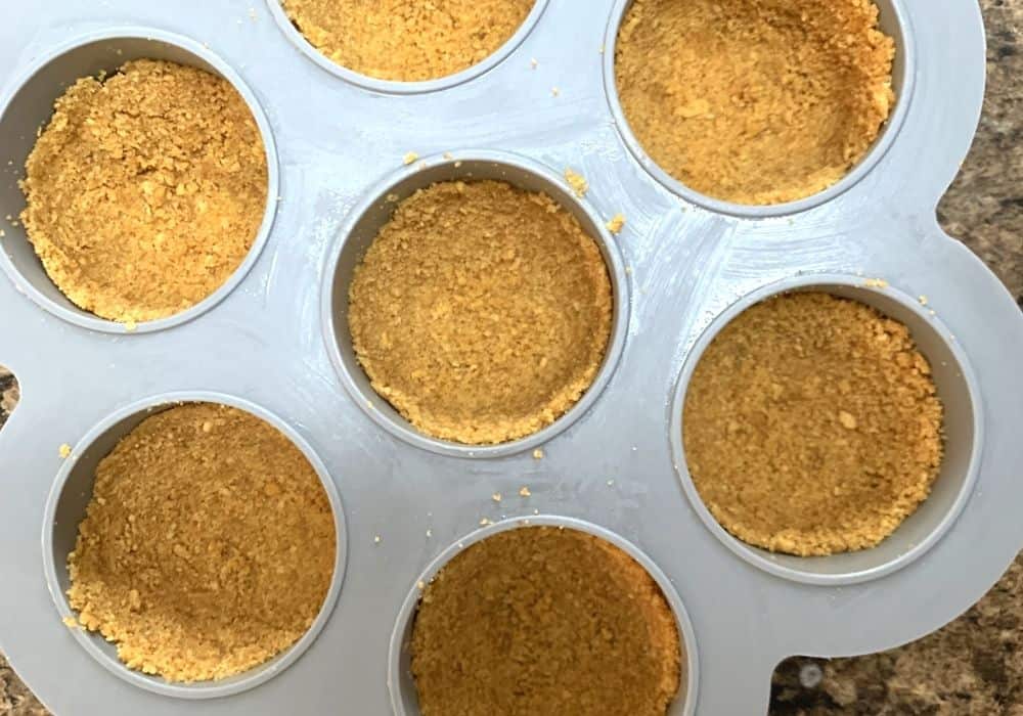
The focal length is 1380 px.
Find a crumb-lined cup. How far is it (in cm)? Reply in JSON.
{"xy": [953, 434], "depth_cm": 27.9}
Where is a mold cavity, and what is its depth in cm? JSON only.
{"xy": [478, 304], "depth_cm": 28.7}
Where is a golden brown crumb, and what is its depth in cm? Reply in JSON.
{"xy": [203, 545], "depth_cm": 28.7}
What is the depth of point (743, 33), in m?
0.294
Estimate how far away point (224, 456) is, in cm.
28.7
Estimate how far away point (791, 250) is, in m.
0.276
